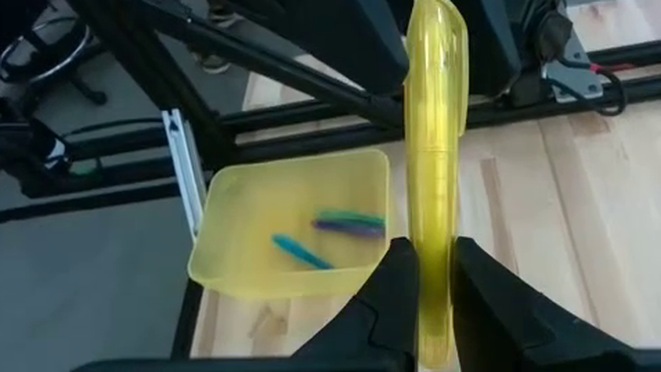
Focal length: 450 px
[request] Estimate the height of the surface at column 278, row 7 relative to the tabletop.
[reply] 336 mm.
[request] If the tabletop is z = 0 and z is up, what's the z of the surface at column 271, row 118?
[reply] 17 mm.
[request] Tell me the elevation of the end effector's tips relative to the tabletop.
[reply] 300 mm.
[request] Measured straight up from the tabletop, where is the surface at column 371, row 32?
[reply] 341 mm.
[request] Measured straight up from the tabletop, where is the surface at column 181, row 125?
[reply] 90 mm.
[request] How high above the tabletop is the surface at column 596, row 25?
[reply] 0 mm.
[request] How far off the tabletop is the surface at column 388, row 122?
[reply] 33 mm.
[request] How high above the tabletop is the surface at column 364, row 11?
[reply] 344 mm.
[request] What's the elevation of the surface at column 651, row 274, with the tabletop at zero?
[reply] 0 mm.
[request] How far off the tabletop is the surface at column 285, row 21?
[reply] 334 mm.
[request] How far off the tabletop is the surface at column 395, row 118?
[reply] 34 mm.
